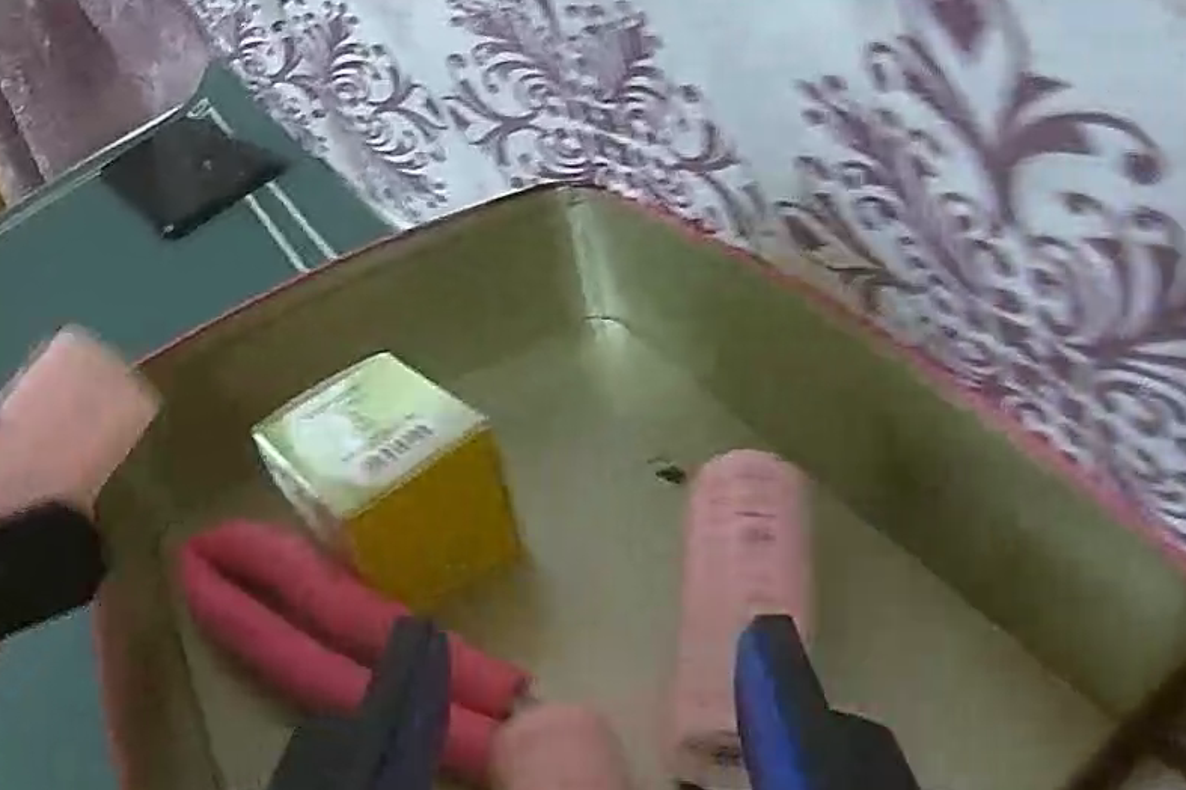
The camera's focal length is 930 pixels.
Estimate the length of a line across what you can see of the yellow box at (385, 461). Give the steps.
Real size ≈ 6.6 cm
Opposite edges: (338, 375), (456, 590)
Size in pixels = √((456 - 338)² + (590 - 375)²) = 245 px
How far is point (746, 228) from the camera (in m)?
0.23
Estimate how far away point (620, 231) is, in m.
0.29
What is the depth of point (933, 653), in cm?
20.1
